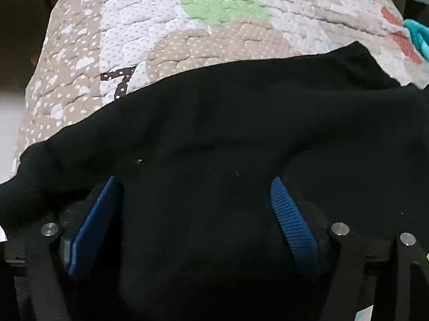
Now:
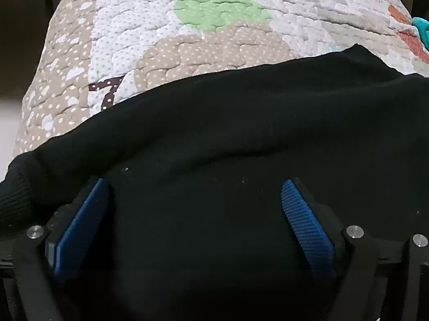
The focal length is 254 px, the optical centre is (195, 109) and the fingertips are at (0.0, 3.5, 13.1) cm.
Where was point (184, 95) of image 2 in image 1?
[194, 85]
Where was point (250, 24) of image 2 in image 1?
[253, 20]
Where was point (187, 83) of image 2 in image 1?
[197, 74]
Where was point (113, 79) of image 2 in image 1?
[125, 70]
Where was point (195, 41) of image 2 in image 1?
[203, 35]
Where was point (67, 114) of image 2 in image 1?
[78, 103]
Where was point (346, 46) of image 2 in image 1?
[342, 44]
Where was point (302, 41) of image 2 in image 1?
[301, 38]
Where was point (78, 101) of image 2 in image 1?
[89, 90]
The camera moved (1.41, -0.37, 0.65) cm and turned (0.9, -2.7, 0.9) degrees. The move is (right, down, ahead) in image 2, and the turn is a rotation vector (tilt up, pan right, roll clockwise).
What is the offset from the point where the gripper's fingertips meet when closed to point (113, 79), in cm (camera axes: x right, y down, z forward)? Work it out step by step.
Same point in image 1: (125, 70)
Lens distortion: small
Corrected for the turn = (125, 70) rotated by (-0.9, 2.7, -0.9) degrees = (137, 76)
Shift in x = 137 - 113 = 24 px
Pixels from centre = 137 - 195 = -58 px
Depth = (focal length · move right - pixels from centre · move ahead) / shift = (254 · 1.41 - (-58) · 0.65) / 24 = (358.14 - (-37.7)) / 24 = 395.84 / 24 = 16.5 cm
Right of the camera ≈ -5.5 cm
Down from the camera ≈ -2.0 cm
Offset = (right, down, depth) - fingertips = (-5.5, -2.0, 16.5) - (0.0, 3.5, 13.1) = (-5.5, -5.5, 3.4) cm
If I closed now, would that point be between the fingertips? no
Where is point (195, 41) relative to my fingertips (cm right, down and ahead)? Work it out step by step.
Same point in image 1: (203, 35)
Lens distortion: small
Corrected for the turn = (203, 35) rotated by (-0.9, 2.7, -0.9) degrees = (214, 39)
Shift in x = 214 - 195 = 19 px
Pixels from centre = 214 - 195 = 19 px
Depth = (focal length · move right - pixels from centre · move ahead) / shift = (254 · 1.41 - 19 · 0.65) / 19 = (358.14 - 12.35) / 19 = 345.79 / 19 = 18.2 cm
Right of the camera ≈ 0.1 cm
Down from the camera ≈ -5.0 cm
Offset = (right, down, depth) - fingertips = (0.1, -5.0, 18.2) - (0.0, 3.5, 13.1) = (0.1, -8.5, 5.1) cm
If I closed now, would that point be between the fingertips? no
